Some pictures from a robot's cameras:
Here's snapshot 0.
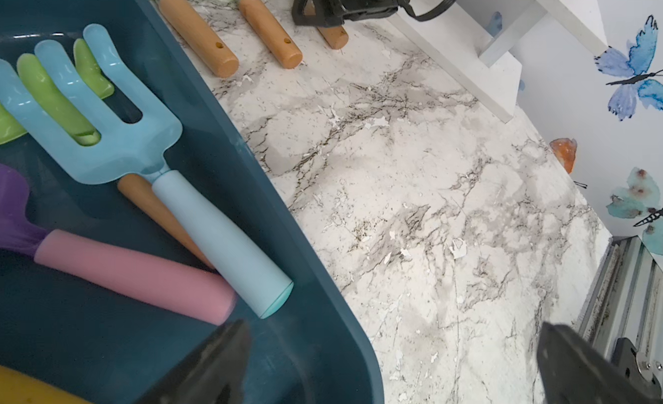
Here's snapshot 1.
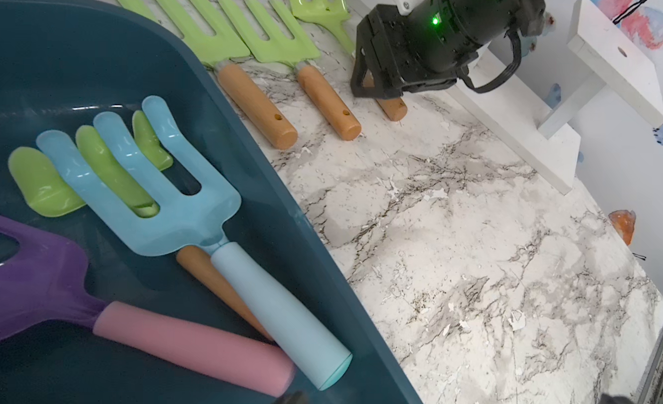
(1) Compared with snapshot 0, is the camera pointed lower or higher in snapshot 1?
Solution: Higher
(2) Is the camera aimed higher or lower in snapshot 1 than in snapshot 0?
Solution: Higher
